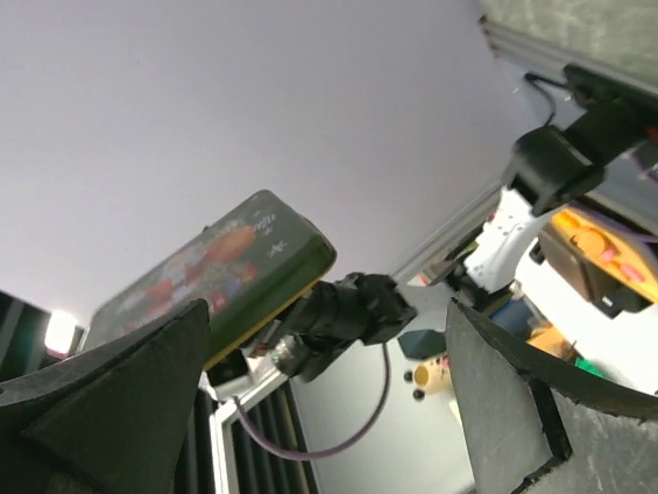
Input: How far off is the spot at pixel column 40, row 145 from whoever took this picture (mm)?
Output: The spot at pixel column 40, row 145 sits about 641 millimeters away.
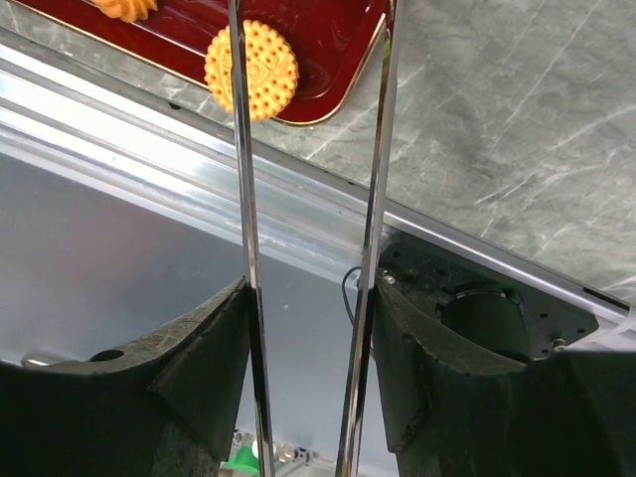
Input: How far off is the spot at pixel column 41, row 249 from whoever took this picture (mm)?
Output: The spot at pixel column 41, row 249 sits about 359 millimeters away.
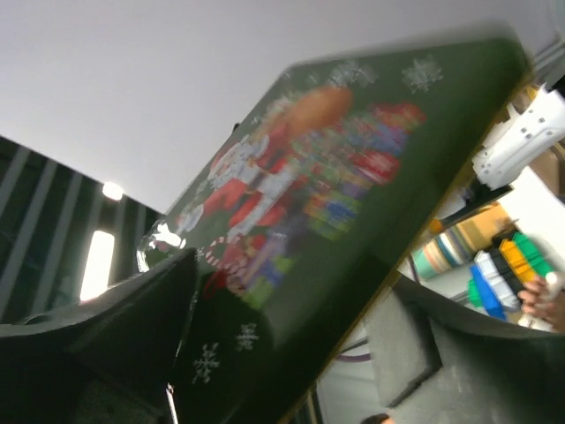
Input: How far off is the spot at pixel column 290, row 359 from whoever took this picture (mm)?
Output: The spot at pixel column 290, row 359 sits about 93 millimeters away.
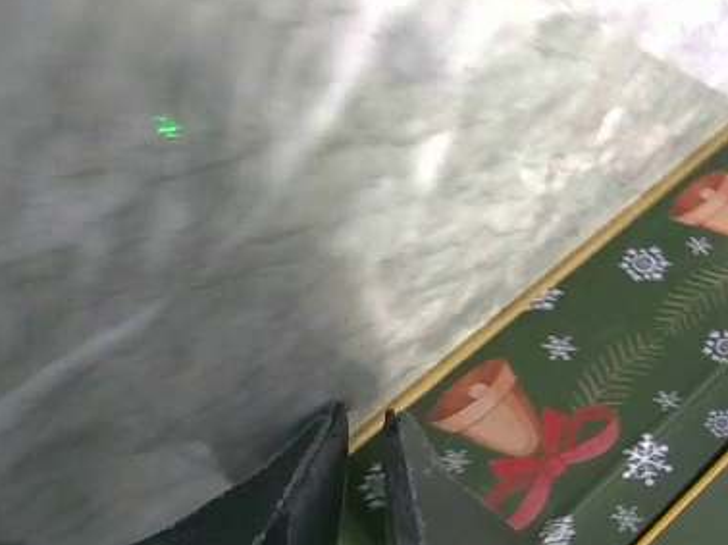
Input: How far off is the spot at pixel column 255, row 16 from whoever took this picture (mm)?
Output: The spot at pixel column 255, row 16 sits about 83 millimeters away.
